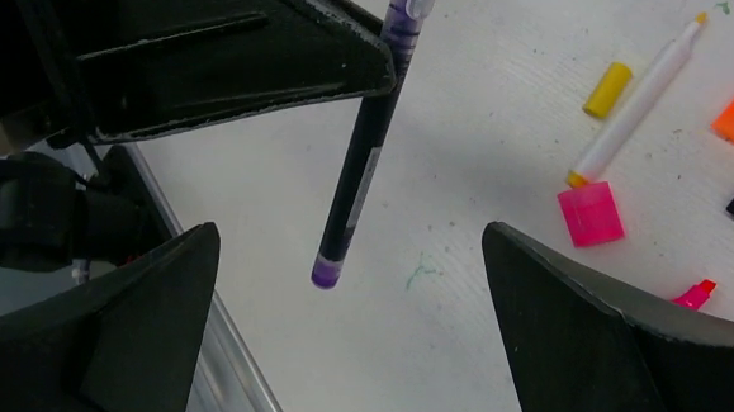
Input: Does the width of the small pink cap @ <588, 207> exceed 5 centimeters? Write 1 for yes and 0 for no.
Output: 0
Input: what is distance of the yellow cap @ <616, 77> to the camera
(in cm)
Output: 27.2 centimeters
